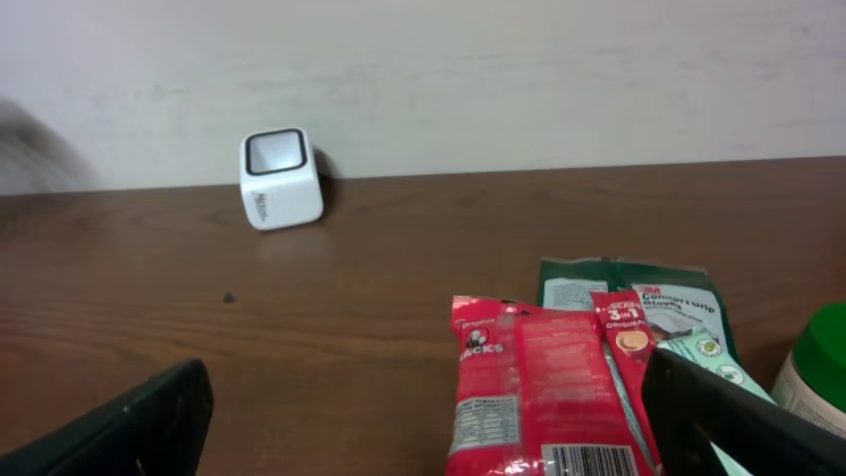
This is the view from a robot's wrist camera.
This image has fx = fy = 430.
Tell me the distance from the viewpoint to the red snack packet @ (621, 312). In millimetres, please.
281 mm
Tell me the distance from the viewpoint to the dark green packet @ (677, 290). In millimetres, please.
340 mm
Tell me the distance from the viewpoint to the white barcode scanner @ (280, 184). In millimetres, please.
482 mm
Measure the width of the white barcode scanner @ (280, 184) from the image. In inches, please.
3.3 in
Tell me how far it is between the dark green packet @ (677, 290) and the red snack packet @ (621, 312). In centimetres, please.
9.4 cm
